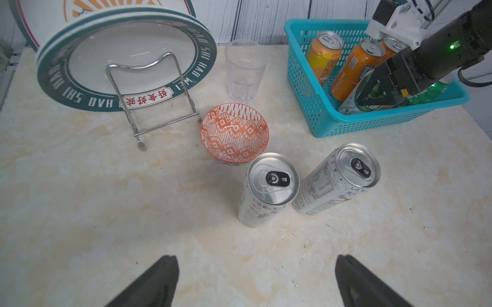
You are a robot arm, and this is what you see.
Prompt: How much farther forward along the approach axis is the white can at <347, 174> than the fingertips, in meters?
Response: 0.099 m

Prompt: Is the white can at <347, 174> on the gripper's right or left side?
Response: right

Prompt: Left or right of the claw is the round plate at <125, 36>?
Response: left

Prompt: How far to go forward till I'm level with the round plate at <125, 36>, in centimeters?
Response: 15.2 cm

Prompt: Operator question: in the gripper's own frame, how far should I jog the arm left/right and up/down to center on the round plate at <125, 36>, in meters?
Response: 0.131 m to the left, then 0.117 m up

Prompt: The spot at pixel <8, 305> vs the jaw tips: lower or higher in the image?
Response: lower

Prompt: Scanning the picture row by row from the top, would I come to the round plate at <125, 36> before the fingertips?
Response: yes

